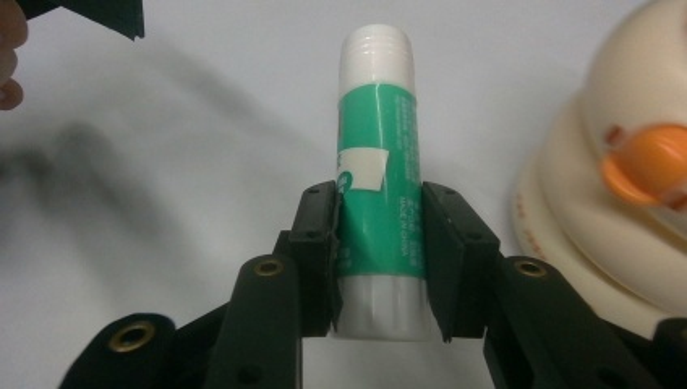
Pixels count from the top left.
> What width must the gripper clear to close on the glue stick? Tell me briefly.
To fit around the glue stick, the fingers should spread 21 mm.
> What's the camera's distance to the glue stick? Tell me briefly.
From where the picture was taken, the glue stick is about 77 mm away.
